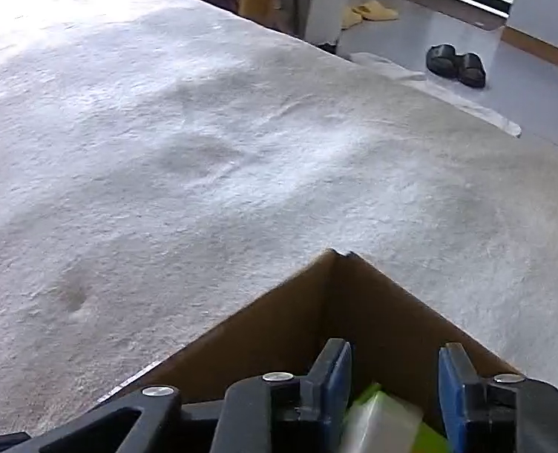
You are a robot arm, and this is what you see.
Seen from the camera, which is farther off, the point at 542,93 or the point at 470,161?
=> the point at 542,93
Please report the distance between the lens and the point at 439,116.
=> about 59.8 cm
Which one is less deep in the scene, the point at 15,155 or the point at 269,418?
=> the point at 269,418
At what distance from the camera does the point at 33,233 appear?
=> about 35.4 cm
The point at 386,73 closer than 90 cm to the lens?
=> nope
